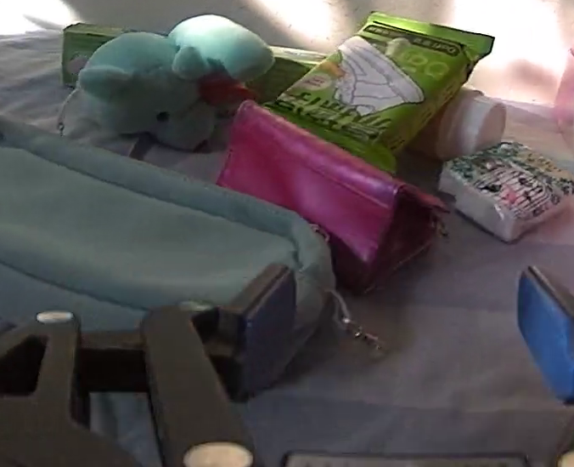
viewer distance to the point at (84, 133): 36 centimetres
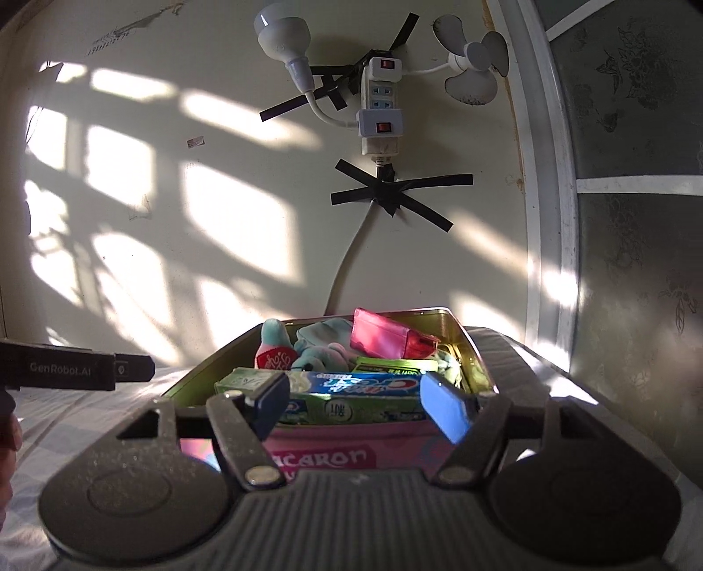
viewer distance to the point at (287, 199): 49 centimetres
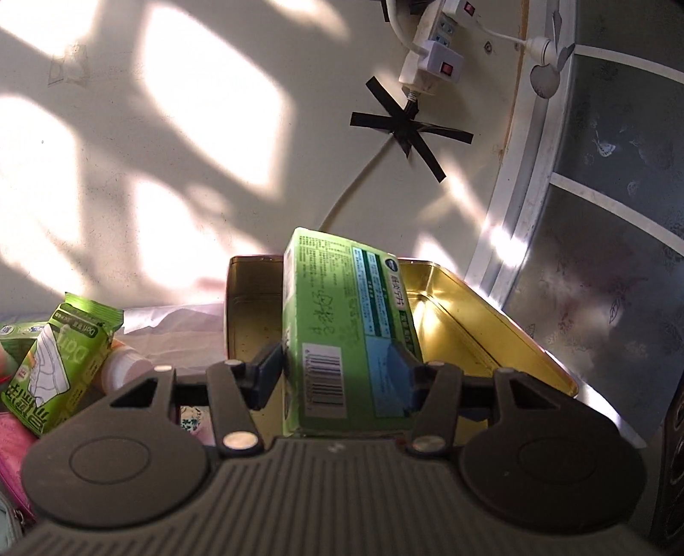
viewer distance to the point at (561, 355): 49 centimetres
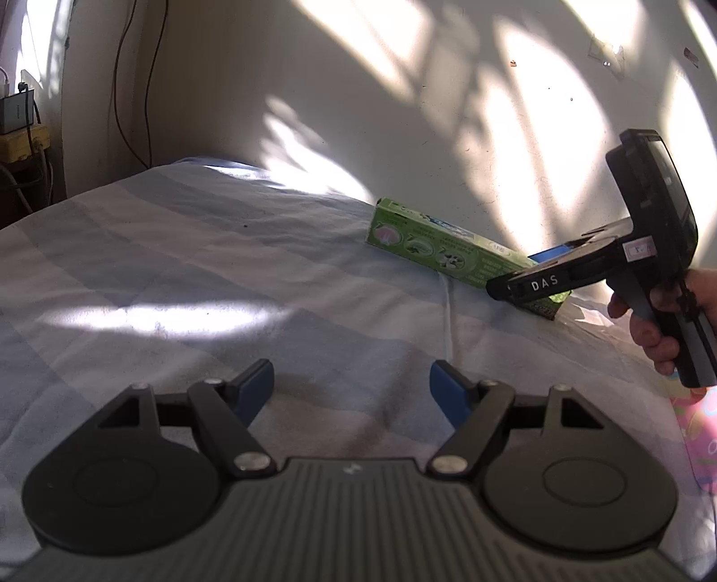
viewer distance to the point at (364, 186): 40 centimetres
